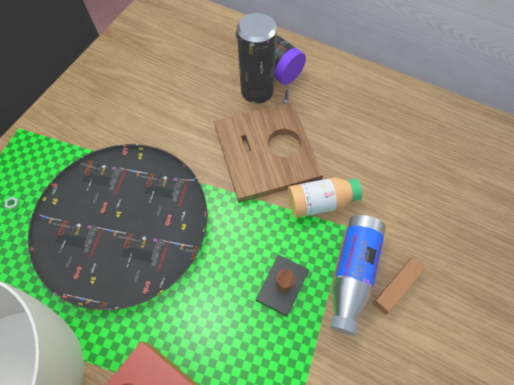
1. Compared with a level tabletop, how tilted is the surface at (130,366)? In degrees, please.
0°
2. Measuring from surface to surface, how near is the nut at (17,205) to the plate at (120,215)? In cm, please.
3 centimeters
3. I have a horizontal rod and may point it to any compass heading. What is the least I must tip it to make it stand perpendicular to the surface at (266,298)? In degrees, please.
90°
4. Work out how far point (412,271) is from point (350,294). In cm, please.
10 centimeters
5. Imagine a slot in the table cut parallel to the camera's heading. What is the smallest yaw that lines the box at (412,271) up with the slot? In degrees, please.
45°
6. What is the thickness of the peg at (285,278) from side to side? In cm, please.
2 centimeters
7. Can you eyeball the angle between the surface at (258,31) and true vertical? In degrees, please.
90°
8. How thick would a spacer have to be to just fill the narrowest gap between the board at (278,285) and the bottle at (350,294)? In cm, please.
3 centimeters
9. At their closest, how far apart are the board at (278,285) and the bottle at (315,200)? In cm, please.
5 centimeters
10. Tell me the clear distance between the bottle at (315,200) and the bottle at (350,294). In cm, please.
2 centimeters
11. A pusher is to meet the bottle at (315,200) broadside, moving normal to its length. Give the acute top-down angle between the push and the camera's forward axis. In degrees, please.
12°
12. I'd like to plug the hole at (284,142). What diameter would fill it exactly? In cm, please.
5 centimeters
